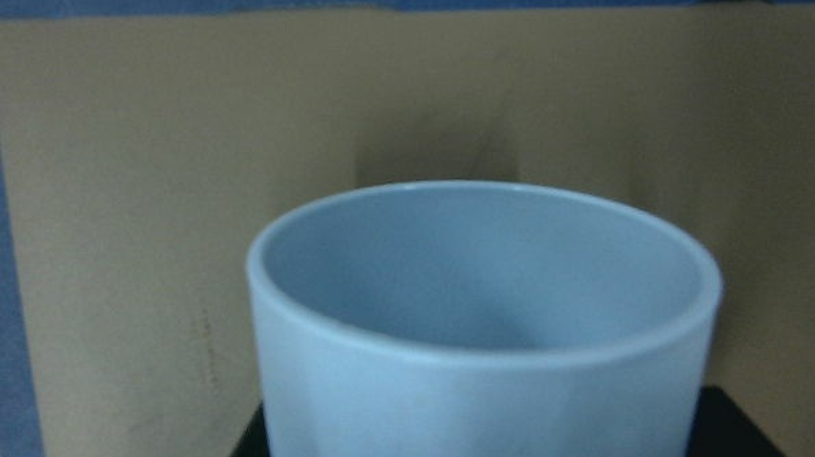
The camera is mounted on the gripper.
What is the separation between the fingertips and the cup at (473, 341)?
1.0 inches
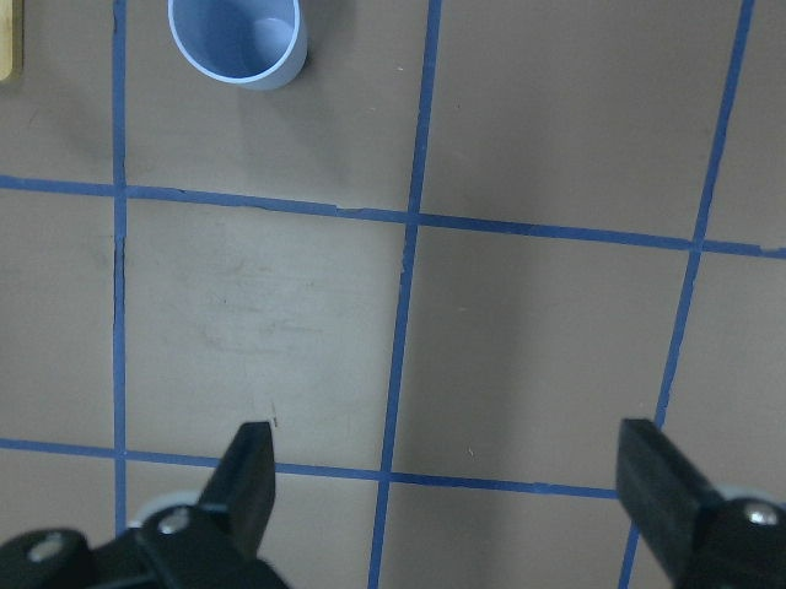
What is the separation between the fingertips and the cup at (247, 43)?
15.1 inches
